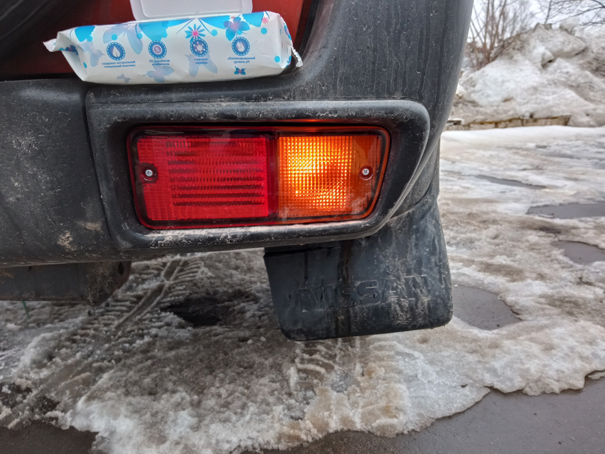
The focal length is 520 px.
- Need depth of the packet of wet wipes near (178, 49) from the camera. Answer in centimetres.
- 40.6 centimetres
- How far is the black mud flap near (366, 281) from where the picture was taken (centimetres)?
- 62.2 centimetres
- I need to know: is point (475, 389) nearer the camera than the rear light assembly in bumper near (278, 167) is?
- no
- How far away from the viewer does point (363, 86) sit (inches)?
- 17.4 inches
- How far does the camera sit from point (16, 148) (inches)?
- 17.1 inches
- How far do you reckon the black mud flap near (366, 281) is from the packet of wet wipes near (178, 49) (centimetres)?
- 34.5 centimetres
